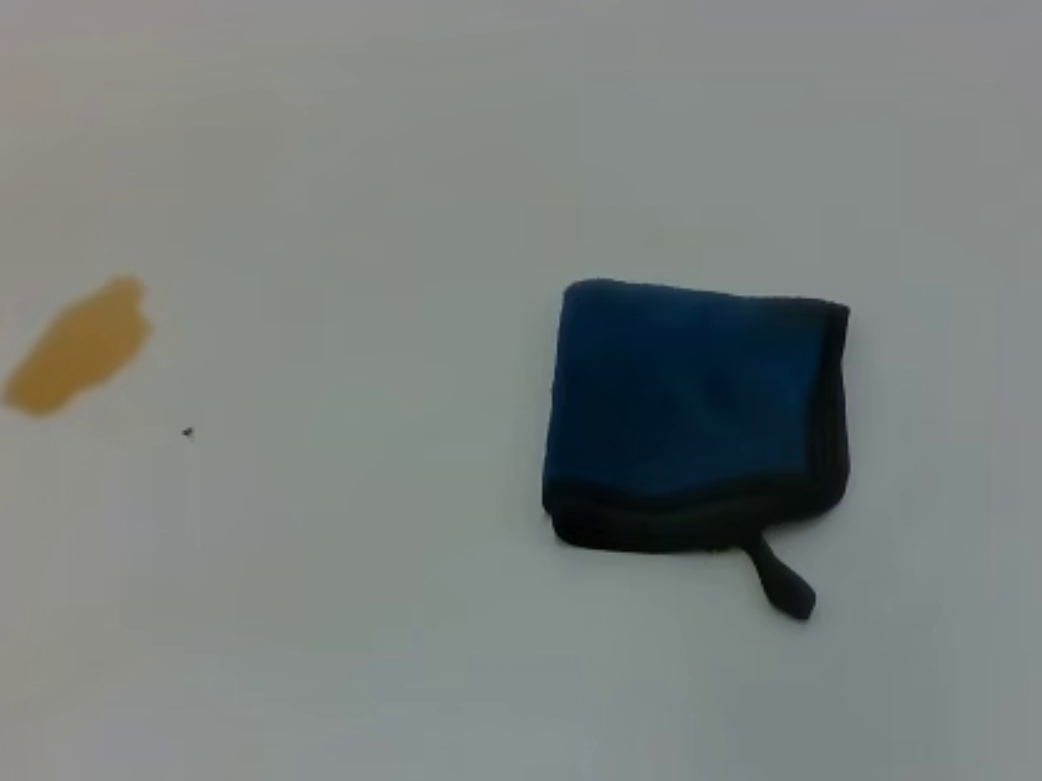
The real-world length of the stain seen at (98, 334) comes to approximately 73 mm.
From where the picture was taken, the stain seen at (98, 334) is about 632 mm away.
